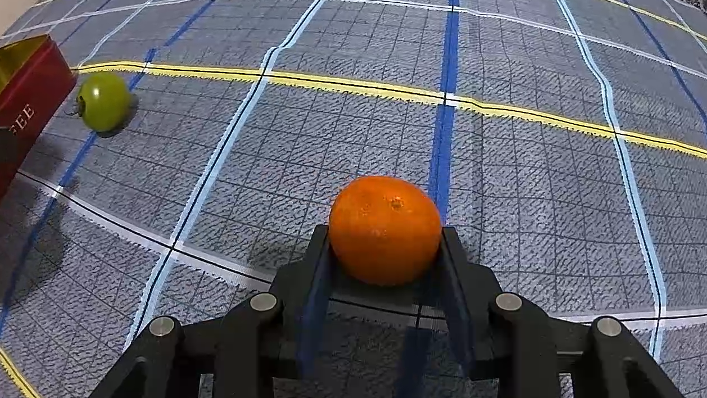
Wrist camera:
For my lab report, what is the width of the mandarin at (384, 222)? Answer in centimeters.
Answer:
It measures about 3.5 centimeters.
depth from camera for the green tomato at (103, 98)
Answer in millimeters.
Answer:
Maybe 147 millimeters.
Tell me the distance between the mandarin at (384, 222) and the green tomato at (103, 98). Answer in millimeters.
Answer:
I get 172 millimeters.
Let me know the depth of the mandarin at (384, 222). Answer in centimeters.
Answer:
10.0 centimeters.
